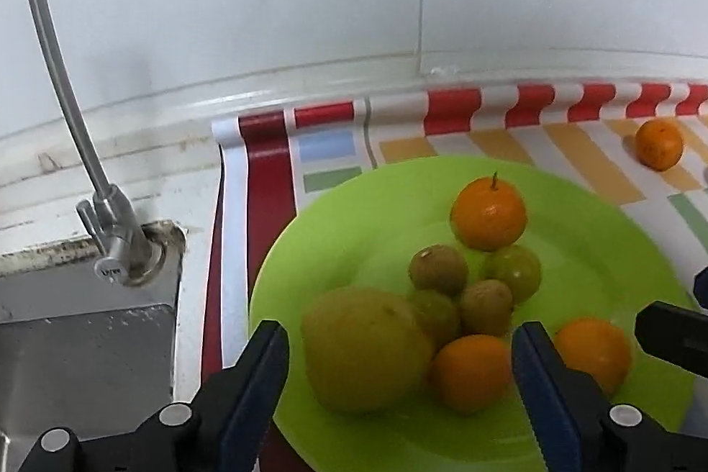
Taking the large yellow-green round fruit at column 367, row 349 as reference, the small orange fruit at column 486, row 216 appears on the right side in the photo.
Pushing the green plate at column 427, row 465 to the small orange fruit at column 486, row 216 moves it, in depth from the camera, farther
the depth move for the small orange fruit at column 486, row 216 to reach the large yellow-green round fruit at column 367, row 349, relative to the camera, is closer
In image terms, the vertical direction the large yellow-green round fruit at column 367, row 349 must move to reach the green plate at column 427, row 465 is down.
